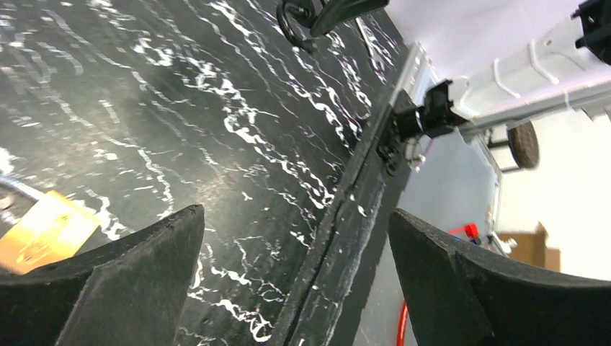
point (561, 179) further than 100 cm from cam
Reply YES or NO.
YES.

